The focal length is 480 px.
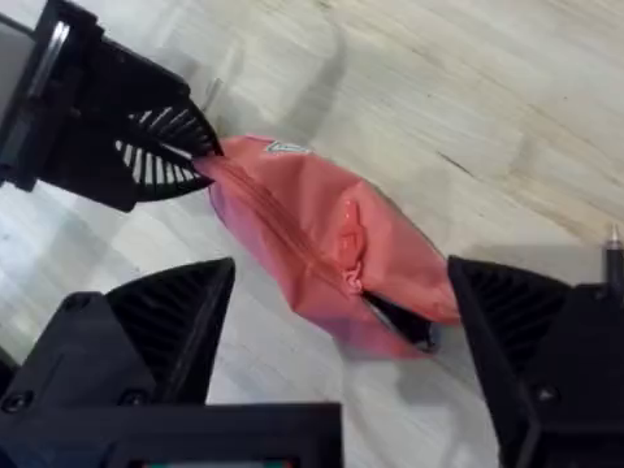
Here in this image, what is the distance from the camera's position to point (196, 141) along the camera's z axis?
0.311 metres

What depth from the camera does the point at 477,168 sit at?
1.158 feet

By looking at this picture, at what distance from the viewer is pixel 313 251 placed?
31.5 cm

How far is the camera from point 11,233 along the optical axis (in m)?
0.484

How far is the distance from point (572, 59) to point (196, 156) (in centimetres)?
27.8

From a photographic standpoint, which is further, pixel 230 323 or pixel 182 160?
pixel 230 323

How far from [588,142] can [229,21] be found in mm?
313

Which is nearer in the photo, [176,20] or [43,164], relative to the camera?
[43,164]

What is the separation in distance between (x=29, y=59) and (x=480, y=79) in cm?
29.4

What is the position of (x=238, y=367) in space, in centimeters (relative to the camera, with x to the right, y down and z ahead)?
(-6.1, 11.1, 40.3)

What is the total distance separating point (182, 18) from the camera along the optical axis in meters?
0.440

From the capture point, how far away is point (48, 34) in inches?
9.50

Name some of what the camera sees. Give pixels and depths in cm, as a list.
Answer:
- bag (329, 241): 31.8 cm

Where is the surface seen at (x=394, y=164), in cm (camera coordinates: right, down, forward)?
(6.5, -5.5, 37.3)

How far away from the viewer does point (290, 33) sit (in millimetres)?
407

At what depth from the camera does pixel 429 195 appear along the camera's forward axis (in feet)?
1.189

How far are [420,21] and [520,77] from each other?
0.091 m

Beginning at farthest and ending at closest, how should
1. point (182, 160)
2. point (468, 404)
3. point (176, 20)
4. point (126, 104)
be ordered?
point (176, 20) > point (468, 404) > point (182, 160) > point (126, 104)
